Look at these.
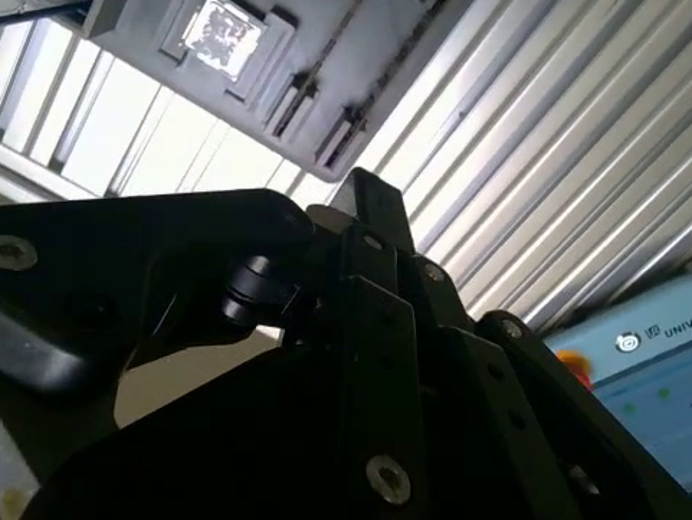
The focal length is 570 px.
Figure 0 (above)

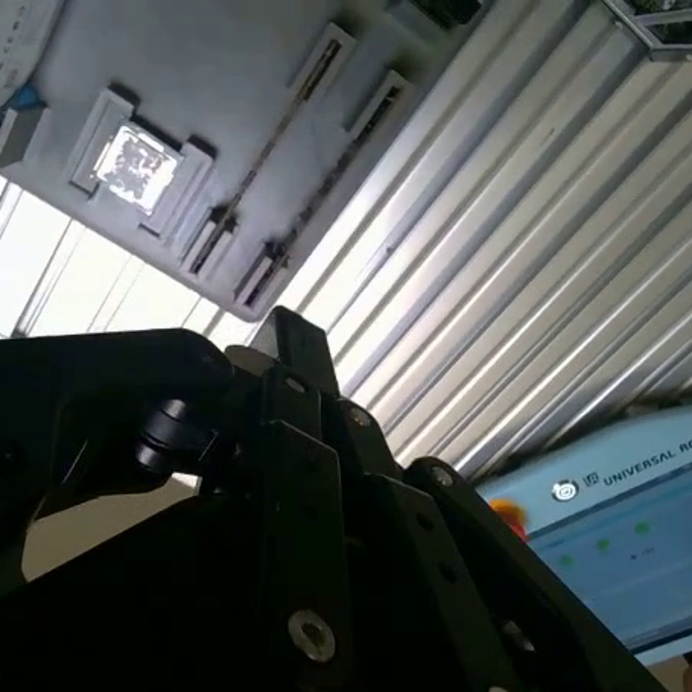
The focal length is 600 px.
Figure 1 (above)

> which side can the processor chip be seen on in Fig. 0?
left
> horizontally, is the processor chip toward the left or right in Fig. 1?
left
